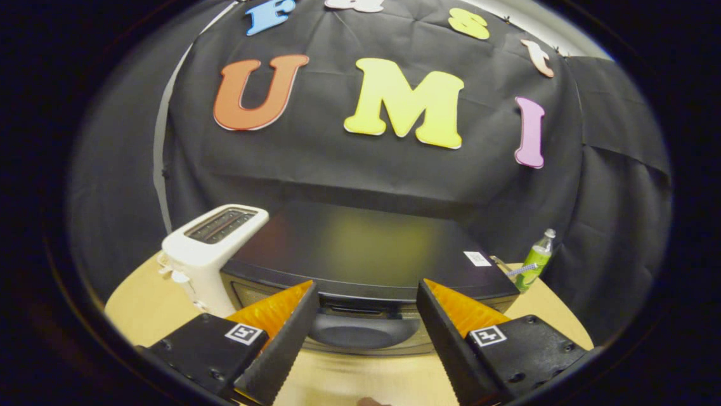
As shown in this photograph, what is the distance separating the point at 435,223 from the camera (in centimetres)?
33.9

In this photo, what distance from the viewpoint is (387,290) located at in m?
0.166

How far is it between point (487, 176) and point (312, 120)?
1.782ft

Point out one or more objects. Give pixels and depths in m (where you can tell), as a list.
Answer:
- toaster oven [366, 259]: 0.214 m
- handle [364, 330]
- green bottle [538, 258]: 0.327 m
- wooden bench [144, 303]

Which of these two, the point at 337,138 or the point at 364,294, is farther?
the point at 337,138

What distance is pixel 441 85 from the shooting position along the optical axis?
0.515m

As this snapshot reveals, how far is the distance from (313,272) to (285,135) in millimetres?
474

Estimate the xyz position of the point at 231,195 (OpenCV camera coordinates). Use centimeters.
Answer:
(-39.4, -3.1, 54.7)

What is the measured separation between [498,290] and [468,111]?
59.6 cm

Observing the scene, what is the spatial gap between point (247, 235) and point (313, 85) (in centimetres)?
49.6

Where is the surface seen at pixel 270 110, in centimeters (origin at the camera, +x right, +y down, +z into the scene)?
(-26.1, -30.5, 50.2)

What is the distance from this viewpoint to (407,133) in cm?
53.0

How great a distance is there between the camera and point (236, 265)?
16.7 centimetres

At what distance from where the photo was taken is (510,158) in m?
0.530

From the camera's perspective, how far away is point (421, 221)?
337 millimetres

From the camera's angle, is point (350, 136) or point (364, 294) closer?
point (364, 294)

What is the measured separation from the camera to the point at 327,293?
6.10 inches

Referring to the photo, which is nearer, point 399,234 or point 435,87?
point 399,234
